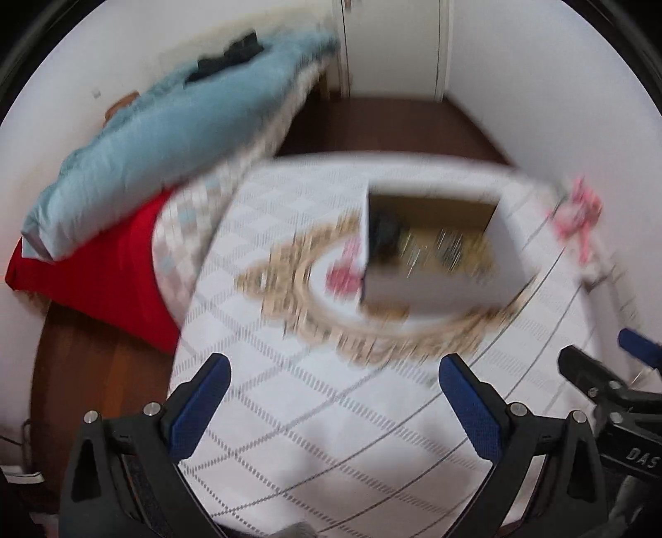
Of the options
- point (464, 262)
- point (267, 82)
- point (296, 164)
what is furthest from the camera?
point (267, 82)

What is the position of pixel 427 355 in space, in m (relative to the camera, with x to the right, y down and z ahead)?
(0.096, 0.077, 0.240)

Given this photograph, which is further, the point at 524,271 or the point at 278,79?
the point at 278,79

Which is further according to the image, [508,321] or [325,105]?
[325,105]

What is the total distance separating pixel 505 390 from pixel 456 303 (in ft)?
0.373

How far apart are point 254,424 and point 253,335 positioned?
9.8cm

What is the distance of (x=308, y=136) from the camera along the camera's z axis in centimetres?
136.3

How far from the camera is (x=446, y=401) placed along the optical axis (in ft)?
0.696

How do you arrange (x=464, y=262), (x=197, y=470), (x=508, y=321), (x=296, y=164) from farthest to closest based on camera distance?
1. (x=296, y=164)
2. (x=464, y=262)
3. (x=508, y=321)
4. (x=197, y=470)

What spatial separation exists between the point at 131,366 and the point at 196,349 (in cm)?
77.1

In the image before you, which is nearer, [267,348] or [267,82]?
[267,348]

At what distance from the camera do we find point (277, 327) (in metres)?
0.271

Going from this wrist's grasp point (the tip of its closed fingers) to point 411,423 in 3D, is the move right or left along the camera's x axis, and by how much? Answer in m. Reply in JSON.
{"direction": "right", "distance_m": 0.075}

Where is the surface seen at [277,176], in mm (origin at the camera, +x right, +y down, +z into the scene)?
(-99, -187, 420)

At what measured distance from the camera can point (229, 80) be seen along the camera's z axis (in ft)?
1.419

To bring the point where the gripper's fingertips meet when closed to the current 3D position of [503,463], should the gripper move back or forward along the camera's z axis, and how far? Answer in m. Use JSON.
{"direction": "back", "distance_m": 0.089}

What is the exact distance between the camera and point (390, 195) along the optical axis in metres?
0.276

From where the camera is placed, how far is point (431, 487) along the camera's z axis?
167 mm

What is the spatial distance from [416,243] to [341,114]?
5.437ft

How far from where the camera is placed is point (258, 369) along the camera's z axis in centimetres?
24.6

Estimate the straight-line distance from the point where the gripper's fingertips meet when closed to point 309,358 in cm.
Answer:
13.0

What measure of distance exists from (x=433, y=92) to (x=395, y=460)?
252.9 centimetres

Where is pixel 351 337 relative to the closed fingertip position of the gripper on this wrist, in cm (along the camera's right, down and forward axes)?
(1.9, 2.4, 12.8)

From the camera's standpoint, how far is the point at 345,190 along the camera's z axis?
0.382 meters

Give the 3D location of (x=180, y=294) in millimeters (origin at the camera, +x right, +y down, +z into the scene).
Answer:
(-234, 20, 337)

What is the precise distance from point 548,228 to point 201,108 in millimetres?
679

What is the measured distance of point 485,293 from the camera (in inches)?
8.74
